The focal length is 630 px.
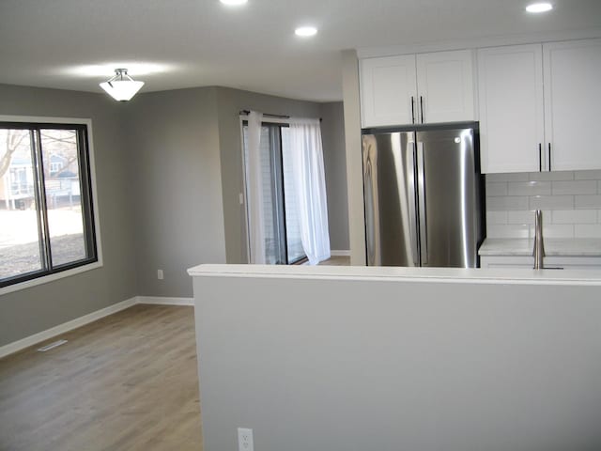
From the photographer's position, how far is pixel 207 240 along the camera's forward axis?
669cm

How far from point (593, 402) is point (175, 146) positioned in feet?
17.2

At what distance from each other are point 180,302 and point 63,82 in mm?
2626

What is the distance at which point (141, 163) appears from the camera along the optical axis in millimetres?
6910

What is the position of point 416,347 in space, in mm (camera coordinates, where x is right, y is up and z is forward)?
(485, -508, 2615)

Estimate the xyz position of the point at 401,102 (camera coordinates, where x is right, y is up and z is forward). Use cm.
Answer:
(73, 89, 455)

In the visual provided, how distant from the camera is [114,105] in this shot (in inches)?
267

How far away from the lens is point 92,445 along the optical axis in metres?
3.59

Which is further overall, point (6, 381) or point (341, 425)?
point (6, 381)

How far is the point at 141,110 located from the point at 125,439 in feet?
13.5

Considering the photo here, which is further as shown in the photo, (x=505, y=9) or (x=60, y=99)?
(x=60, y=99)

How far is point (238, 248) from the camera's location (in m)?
6.87

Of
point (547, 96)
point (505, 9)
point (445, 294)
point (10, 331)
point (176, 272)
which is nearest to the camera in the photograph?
point (445, 294)

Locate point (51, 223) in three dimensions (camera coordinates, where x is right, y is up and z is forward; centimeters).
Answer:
(-241, 2, 605)

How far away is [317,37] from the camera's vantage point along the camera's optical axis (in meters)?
4.07

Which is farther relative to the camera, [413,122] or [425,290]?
[413,122]

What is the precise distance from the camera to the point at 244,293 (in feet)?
9.44

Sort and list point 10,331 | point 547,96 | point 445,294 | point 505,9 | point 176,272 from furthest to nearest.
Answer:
1. point 176,272
2. point 10,331
3. point 547,96
4. point 505,9
5. point 445,294

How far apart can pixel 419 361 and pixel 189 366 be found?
269cm

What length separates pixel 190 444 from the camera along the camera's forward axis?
3520 millimetres

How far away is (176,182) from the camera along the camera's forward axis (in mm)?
6777

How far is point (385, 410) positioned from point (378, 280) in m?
0.56

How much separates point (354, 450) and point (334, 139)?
7.06 m
